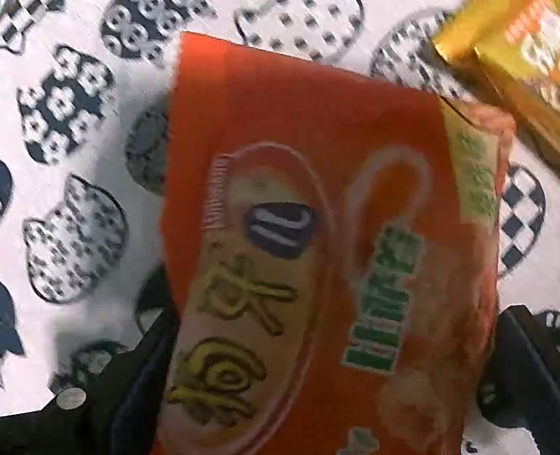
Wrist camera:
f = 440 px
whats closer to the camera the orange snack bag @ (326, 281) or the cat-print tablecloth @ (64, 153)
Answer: orange snack bag
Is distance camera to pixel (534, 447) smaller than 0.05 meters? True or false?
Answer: false
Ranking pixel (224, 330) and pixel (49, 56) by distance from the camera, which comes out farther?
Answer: pixel (49, 56)
